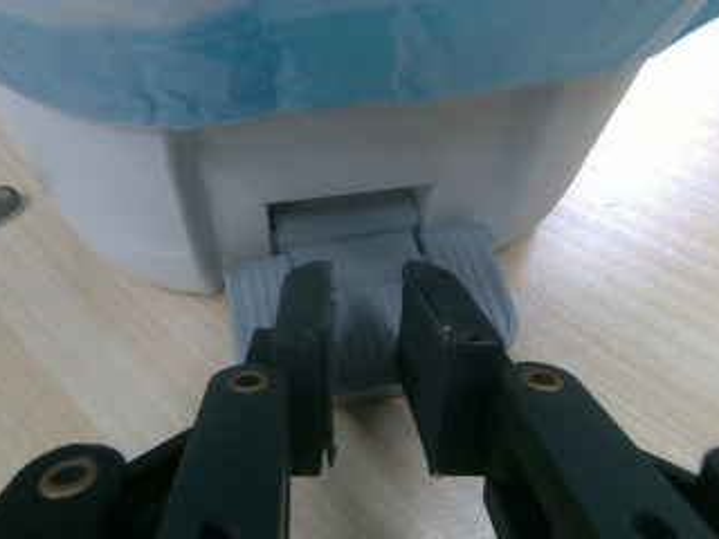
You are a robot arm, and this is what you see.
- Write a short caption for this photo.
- A black robot gripper reaches toward the grey pedal of a white bin with a blue liner.
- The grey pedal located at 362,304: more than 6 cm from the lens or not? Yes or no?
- yes
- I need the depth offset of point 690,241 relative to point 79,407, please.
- 5.0 cm
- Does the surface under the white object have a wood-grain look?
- Yes, it has a light wood-grain look.
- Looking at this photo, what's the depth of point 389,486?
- 10.8 cm
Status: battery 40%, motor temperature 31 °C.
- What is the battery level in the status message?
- The battery level is 40%.
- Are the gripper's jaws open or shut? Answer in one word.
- Open
